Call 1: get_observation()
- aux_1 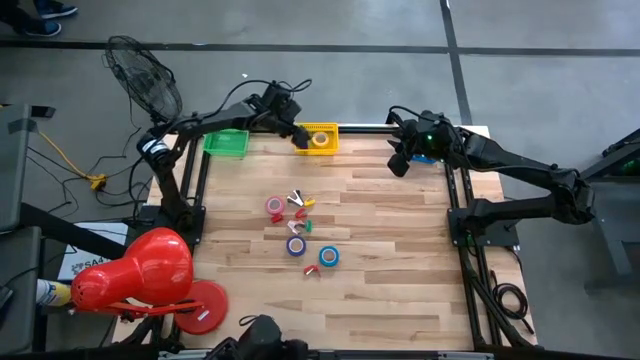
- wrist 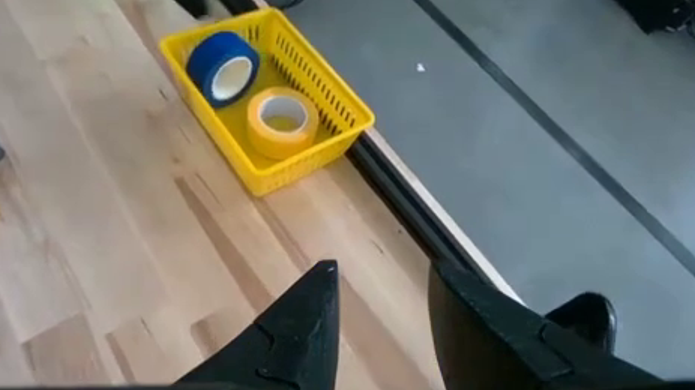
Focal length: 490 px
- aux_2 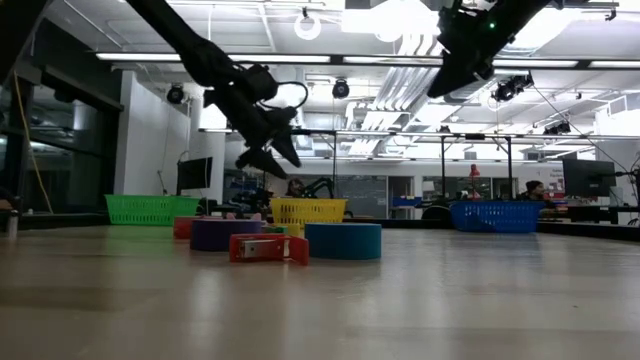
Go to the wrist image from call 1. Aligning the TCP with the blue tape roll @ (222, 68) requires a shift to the left.
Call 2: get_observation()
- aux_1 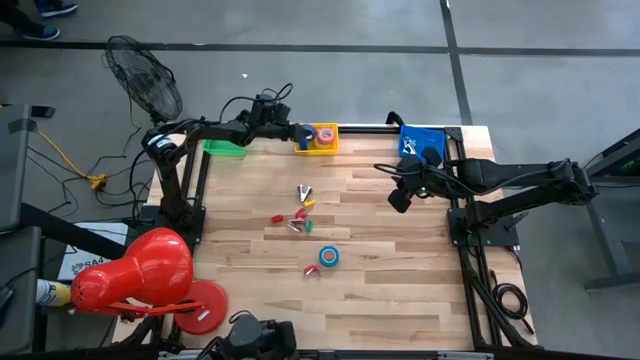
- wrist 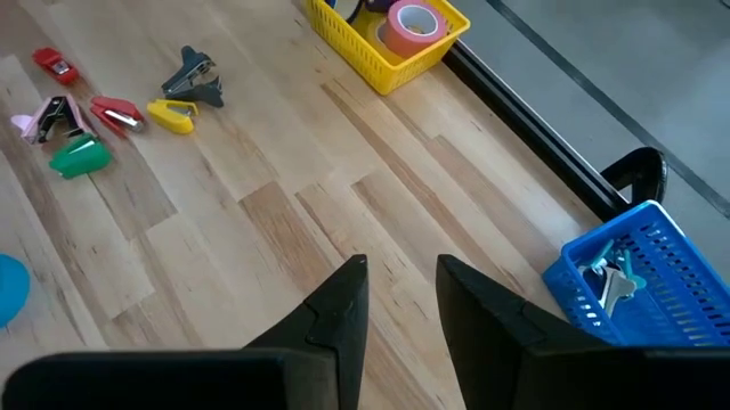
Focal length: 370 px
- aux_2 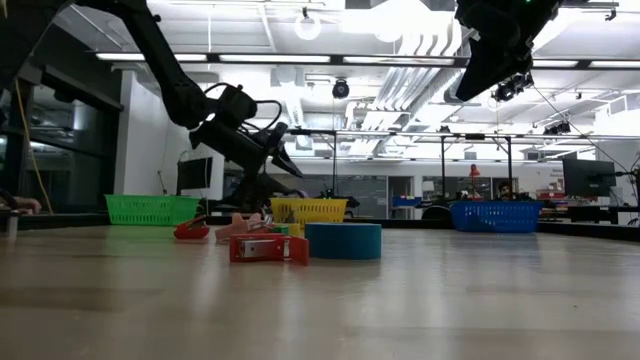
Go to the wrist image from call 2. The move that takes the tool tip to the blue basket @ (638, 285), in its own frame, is 21.8 centimeters to the right, 11.8 centimeters down and 17.3 centimeters forward.
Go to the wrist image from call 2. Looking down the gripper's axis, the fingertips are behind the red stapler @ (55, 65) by 25.7 centimeters.
